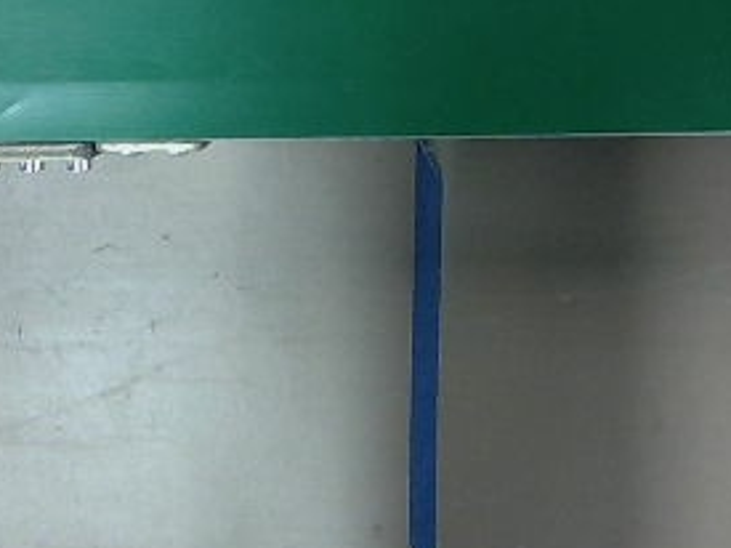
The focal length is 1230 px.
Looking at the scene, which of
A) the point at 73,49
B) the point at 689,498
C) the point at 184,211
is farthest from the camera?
the point at 689,498

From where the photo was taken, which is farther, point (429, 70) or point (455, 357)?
point (455, 357)

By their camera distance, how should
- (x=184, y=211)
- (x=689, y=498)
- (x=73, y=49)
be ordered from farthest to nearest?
(x=689, y=498)
(x=184, y=211)
(x=73, y=49)

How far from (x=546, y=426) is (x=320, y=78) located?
0.567ft

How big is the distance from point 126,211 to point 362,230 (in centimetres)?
8.7

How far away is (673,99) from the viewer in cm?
37.4

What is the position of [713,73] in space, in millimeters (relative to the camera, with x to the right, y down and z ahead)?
(106, -61, 374)

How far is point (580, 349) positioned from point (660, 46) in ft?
0.44

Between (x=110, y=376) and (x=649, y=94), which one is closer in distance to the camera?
(x=649, y=94)

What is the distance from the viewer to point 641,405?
0.47 metres

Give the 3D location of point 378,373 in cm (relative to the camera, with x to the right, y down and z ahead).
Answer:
(0.5, 3.7, 46.4)

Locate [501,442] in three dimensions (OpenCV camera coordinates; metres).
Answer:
(0.051, 0.063, 0.471)

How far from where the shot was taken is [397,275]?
45.6cm

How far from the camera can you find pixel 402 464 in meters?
0.47

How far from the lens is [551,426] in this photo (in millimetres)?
470

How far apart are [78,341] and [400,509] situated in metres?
0.14

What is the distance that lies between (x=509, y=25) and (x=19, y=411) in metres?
0.23

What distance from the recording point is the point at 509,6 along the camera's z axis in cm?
36.8

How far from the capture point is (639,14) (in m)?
0.37

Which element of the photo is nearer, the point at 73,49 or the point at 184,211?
the point at 73,49

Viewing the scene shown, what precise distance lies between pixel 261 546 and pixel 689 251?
0.20 meters

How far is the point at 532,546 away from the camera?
0.48m

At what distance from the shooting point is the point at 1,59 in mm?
368
